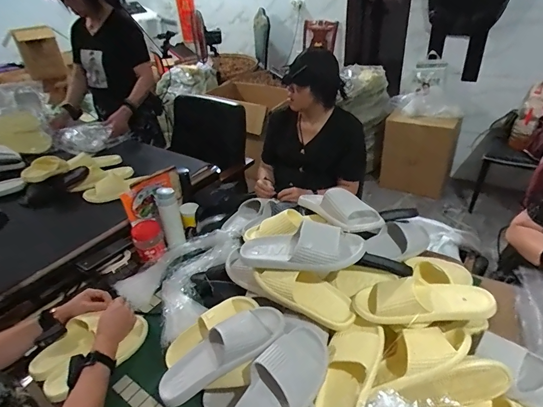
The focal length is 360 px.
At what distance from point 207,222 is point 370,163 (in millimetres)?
1602

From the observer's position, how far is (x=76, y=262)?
1015 mm

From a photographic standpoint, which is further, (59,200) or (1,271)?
(59,200)

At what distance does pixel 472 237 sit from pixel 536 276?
0.457 metres

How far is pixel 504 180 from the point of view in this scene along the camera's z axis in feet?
6.517

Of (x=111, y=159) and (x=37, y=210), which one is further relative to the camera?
(x=111, y=159)

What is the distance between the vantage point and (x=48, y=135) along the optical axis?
1.618 meters

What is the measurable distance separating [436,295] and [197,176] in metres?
0.957

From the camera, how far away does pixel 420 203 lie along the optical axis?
2354 millimetres

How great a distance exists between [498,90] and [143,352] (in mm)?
2277

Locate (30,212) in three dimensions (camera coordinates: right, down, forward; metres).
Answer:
(-0.814, 0.029, 1.208)

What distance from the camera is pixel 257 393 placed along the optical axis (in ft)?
2.096

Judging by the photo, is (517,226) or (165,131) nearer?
(517,226)

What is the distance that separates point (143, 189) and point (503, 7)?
202.1cm

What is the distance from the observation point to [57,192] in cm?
126.0

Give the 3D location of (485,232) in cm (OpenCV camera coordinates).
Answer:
(117.7, 15.8, 196.1)

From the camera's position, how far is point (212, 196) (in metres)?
1.305

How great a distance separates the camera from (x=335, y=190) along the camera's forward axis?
2.803 feet

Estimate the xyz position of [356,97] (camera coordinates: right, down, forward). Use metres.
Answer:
(0.563, -0.703, 2.361)

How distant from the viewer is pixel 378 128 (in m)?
2.354

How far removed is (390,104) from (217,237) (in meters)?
1.665

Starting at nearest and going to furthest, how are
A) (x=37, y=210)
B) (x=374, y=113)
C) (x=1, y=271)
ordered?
(x=1, y=271) < (x=37, y=210) < (x=374, y=113)

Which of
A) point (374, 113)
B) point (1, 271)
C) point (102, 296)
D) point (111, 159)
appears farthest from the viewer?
point (374, 113)
